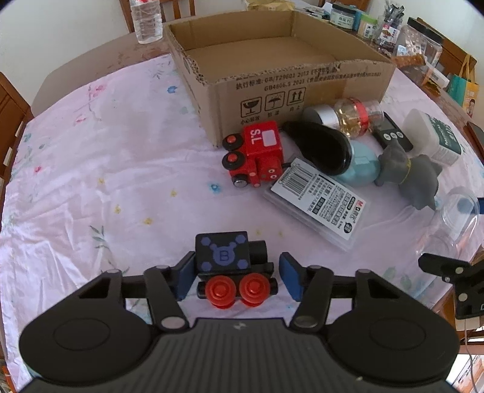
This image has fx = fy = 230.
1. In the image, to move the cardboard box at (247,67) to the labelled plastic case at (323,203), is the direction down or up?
Down
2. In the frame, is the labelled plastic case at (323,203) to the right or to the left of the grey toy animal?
Left
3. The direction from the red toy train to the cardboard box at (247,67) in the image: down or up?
Up
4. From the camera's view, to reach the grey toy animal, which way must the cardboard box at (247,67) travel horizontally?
Right
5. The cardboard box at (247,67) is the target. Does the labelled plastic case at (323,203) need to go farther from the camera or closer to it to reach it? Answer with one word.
Farther
